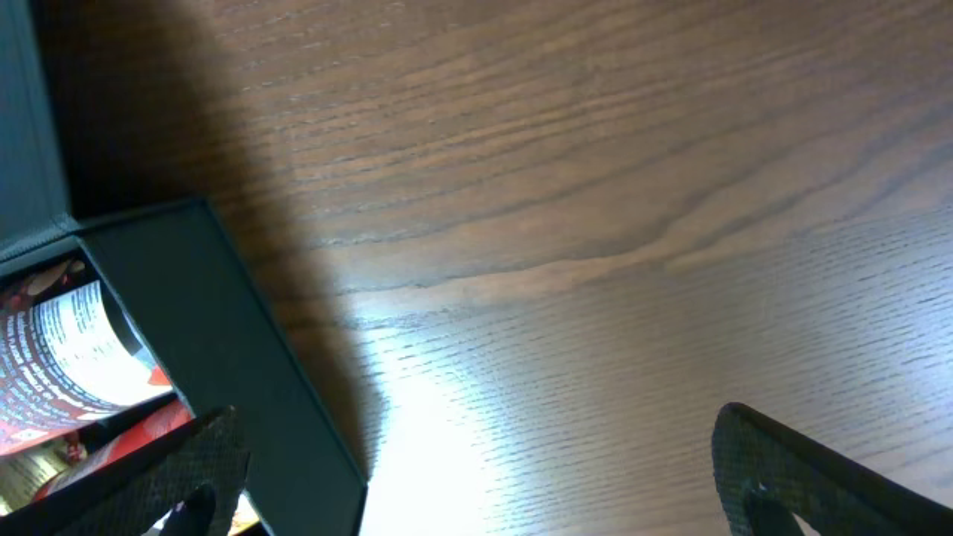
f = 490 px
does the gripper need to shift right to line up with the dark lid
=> no
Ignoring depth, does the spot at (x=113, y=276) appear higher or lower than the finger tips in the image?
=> higher
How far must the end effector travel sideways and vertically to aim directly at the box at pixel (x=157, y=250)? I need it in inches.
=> left: 4.7, up: 0.0
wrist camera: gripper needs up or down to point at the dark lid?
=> up
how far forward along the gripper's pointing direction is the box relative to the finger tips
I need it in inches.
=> 3.8
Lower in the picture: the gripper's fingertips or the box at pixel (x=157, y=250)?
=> the gripper's fingertips
